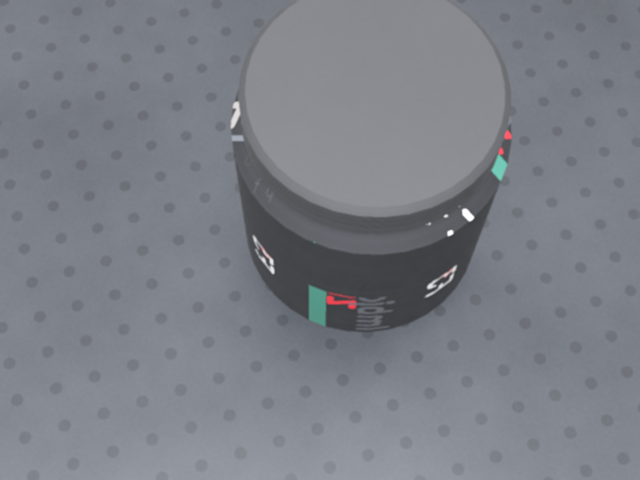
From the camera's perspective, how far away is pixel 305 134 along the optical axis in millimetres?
275

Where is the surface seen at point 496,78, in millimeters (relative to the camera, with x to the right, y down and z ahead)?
(48, -44, 282)

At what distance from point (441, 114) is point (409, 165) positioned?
0.058 feet

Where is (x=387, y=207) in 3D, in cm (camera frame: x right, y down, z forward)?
(1.7, -0.8, 26.7)

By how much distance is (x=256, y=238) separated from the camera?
32.2cm

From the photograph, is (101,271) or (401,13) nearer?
(401,13)

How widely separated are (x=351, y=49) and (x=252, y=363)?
0.389ft

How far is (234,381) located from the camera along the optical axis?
0.348m

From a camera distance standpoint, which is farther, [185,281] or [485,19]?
[485,19]

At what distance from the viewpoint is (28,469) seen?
33.6cm

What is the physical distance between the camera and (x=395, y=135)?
275 mm

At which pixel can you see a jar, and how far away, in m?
(369,155), 0.273 m

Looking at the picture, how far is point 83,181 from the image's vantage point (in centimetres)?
37.6

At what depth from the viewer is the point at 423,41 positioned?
0.286 meters

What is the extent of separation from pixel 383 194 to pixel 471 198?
0.031 metres

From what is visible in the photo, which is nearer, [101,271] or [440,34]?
[440,34]

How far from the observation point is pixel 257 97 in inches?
10.99

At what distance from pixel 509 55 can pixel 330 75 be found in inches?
5.41
